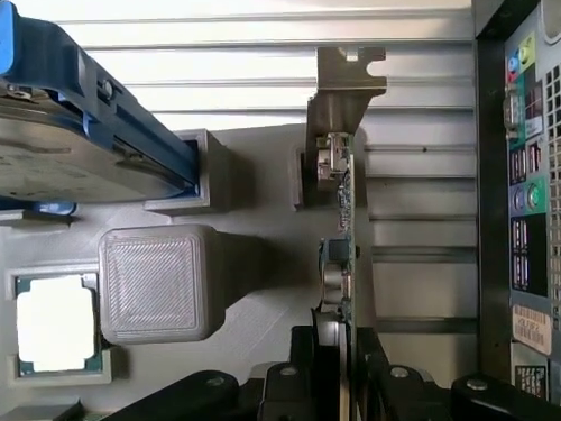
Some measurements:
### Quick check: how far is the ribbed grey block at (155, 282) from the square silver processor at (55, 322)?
approx 16.8 centimetres

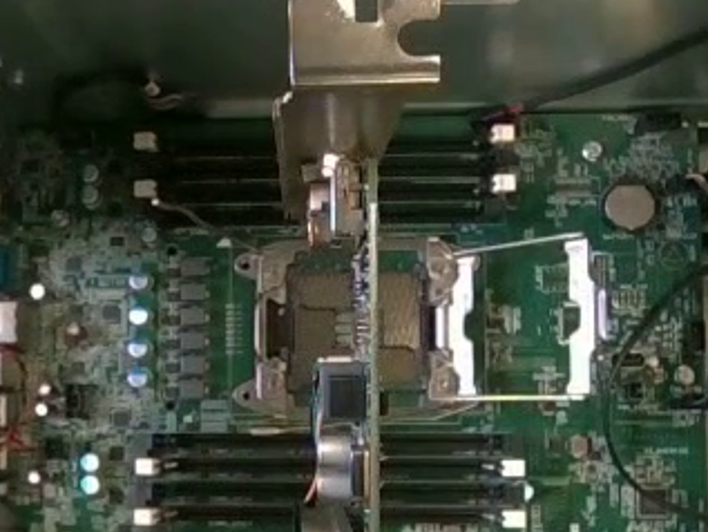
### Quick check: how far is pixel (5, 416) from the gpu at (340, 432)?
approx 24.2 centimetres

